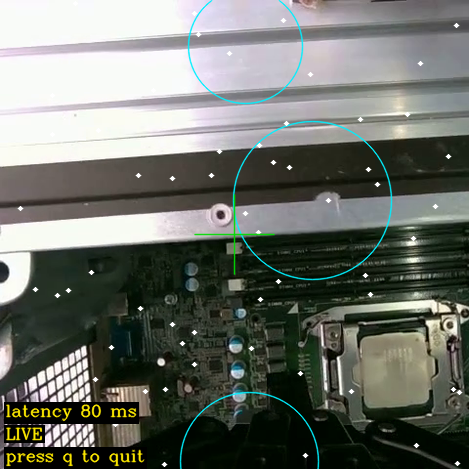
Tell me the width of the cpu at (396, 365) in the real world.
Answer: 4 centimetres
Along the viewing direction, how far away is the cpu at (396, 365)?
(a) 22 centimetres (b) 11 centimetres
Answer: (a) 22 centimetres
